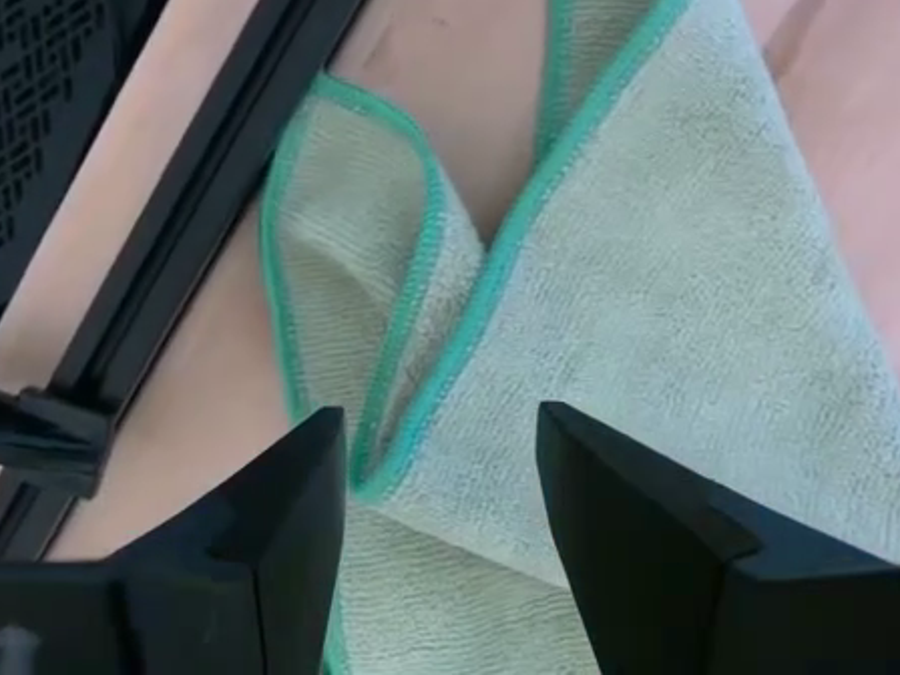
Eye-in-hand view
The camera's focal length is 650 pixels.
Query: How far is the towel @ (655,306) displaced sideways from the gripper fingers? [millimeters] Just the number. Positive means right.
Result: 59
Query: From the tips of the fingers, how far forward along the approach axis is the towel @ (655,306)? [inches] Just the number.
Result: 2.2
